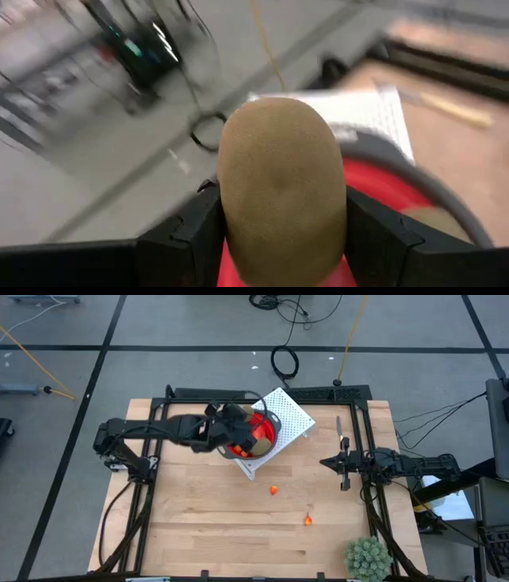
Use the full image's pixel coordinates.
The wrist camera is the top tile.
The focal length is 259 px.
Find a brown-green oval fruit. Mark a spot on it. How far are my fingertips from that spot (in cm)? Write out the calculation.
Where the fingertips would meet: pixel (280, 191), depth ≈ 11.0 cm
Brown-green oval fruit: pixel (283, 183), depth ≈ 8.3 cm
Ahead = object depth − fingertip depth = 8.3 − 11.0 = -2.7 cm
Right of the fingertips ≈ -0.1 cm
Down from the fingertips ≈ -0.7 cm
Straight-line distance = √(ahead² + right² + down²) = √((-2.7)² + (-0.1)² + (-0.7)²) = 2.8 cm
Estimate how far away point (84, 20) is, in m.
2.14
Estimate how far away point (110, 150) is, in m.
2.01
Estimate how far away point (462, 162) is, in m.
0.41
